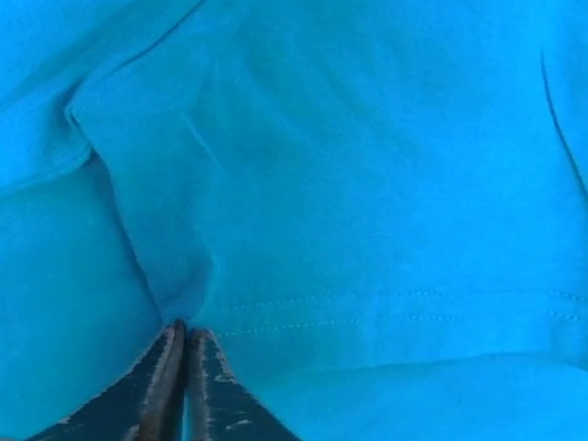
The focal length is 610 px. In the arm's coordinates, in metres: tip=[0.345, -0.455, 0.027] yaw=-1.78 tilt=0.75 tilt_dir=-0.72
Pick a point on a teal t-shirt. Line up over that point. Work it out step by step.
Teal t-shirt: at (384, 140)
Spot straight below the gripper: (183, 336)
Offset right in the image ≈ 0.053 m
Offset up in the image ≈ 0.048 m
Image right, in the arm's axes = (cos(yaw), sin(yaw)) = (cos(-1.78), sin(-1.78)) = (-0.208, -0.978)
Image up, in the arm's axes = (-sin(yaw), cos(yaw)) = (0.978, -0.208)
Move = offset right × image right + offset up × image up = 0.053 × (-0.208, -0.978) + 0.048 × (0.978, -0.208) = (0.036, -0.062) m
New position = tip + move = (0.345, -0.455) + (0.036, -0.062) = (0.381, -0.517) m
Length of the move = √(0.036² + (-0.062)²) = 0.072 m
Lined up already (within 0.02 m)? 0.072 ≥ 0.02, so no
